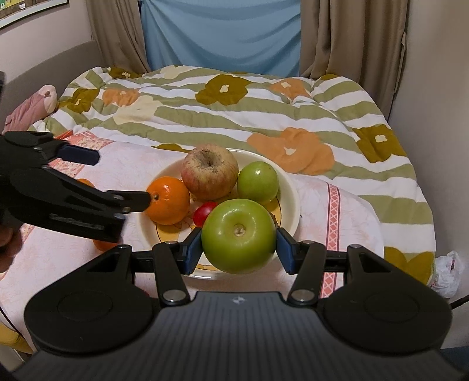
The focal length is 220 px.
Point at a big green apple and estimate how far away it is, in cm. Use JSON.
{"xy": [238, 232], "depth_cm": 12.3}
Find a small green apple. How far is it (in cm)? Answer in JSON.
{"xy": [258, 180], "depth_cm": 25.9}
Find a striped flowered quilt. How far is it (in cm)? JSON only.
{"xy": [323, 129], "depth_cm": 70.3}
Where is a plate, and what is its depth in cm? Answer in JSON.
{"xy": [285, 205], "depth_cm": 26.9}
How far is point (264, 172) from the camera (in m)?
0.261
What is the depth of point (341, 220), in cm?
26.6
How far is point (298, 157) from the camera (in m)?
0.630
